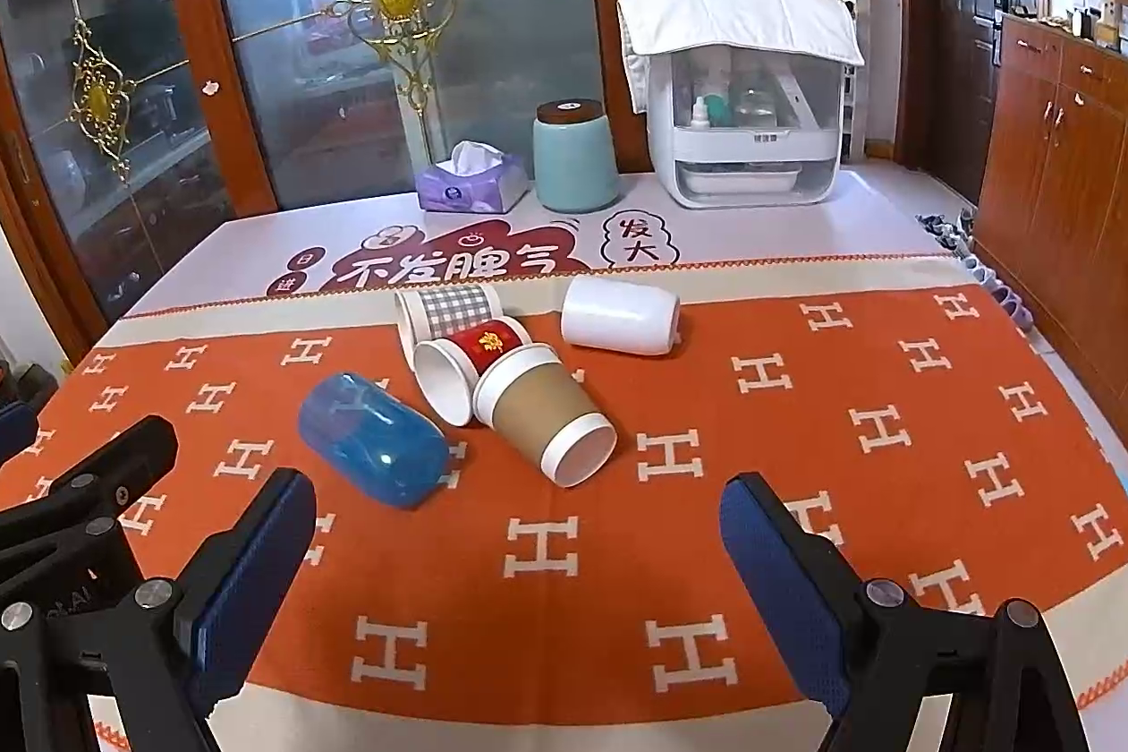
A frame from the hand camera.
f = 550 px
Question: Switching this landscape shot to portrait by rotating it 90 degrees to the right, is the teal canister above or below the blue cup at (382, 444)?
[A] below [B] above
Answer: [A]

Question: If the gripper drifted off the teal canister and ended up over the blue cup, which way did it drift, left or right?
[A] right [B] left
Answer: [B]

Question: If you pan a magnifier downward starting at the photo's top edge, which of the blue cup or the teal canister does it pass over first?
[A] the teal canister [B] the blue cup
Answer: [A]

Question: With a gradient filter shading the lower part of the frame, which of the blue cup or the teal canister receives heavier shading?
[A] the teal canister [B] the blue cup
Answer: [B]

